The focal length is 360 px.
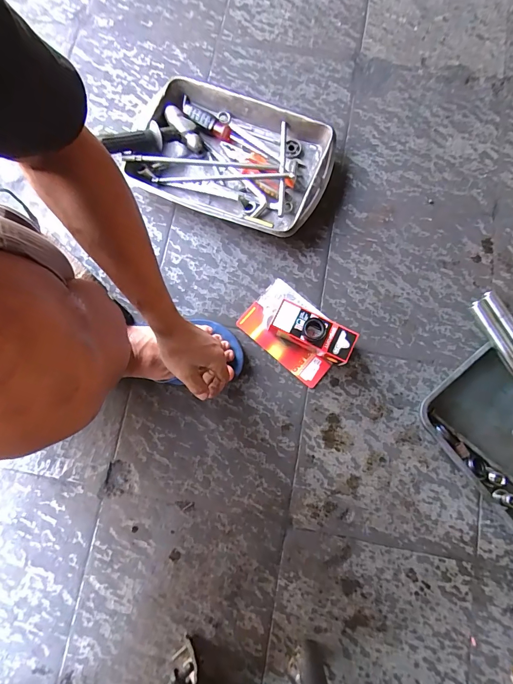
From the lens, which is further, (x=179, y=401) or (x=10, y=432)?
(x=179, y=401)

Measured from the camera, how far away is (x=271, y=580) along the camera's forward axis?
551 mm

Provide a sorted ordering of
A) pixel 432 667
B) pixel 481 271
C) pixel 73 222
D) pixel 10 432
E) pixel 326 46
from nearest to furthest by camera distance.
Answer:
pixel 10 432, pixel 73 222, pixel 432 667, pixel 481 271, pixel 326 46

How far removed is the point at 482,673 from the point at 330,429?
1.325 feet

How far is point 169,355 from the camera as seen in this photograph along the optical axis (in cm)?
47.3

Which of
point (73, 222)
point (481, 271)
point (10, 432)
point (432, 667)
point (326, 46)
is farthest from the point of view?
point (326, 46)

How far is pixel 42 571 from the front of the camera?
21.93 inches

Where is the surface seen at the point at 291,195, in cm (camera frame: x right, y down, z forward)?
(6.7, -27.5, 67.5)

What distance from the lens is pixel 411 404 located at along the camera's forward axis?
60.0 centimetres

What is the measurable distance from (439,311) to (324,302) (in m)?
0.201

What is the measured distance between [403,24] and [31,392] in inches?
38.08

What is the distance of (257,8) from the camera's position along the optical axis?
2.535ft

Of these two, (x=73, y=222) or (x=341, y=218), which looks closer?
(x=73, y=222)

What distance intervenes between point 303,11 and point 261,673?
1220 millimetres

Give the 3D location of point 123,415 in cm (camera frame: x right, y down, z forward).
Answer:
(-22.5, 12.4, 60.5)

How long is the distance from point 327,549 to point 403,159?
0.706 metres

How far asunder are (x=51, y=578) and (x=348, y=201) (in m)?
0.807

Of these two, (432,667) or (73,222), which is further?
(432,667)

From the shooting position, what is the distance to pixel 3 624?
0.541 meters

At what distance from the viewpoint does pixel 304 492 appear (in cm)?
57.6

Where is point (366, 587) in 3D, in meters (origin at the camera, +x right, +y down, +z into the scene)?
(0.169, 0.375, 0.547)

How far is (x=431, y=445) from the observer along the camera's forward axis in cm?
58.9

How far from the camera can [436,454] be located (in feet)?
1.919
